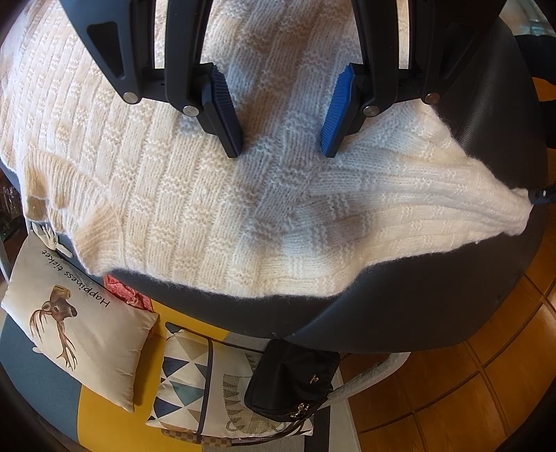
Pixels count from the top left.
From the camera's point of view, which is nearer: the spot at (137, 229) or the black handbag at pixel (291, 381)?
The spot at (137, 229).
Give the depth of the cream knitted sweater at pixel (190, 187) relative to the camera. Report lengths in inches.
4.3 inches.
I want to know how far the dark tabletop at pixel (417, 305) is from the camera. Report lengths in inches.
8.4 inches.
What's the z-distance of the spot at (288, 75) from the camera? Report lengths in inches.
3.6 inches.
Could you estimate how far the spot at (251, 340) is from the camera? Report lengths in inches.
20.1 inches.
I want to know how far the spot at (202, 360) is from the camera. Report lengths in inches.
16.2 inches.
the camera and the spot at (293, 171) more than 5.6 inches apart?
No.
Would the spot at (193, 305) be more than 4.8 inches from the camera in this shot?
Yes.
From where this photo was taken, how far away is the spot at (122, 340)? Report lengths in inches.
12.9 inches.
